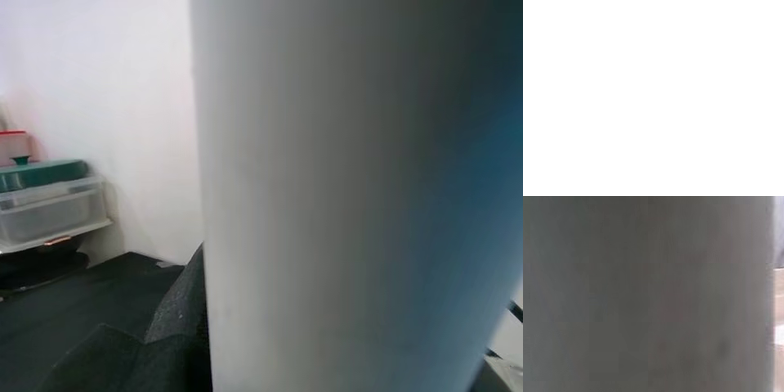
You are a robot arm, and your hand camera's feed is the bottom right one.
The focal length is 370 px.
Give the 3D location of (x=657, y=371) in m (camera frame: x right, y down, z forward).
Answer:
(0.001, 0.012, 0.056)

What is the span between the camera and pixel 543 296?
5.3 centimetres

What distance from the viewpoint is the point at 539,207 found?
1.94 inches

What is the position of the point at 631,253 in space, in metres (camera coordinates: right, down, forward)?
(-0.003, -0.005, 0.051)

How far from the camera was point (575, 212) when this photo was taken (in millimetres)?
49

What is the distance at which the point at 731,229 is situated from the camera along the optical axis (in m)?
0.056

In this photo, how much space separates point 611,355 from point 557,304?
0.41 inches

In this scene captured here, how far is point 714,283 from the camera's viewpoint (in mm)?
54

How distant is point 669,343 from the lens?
0.055 m

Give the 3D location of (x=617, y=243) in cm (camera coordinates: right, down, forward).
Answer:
(-0.5, -0.7, 5.0)

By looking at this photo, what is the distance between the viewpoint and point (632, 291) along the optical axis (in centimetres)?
5.2

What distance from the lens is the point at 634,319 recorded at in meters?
0.054

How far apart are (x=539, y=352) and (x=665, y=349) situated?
0.018 metres

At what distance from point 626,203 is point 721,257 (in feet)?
0.052

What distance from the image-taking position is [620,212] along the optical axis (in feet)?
0.160
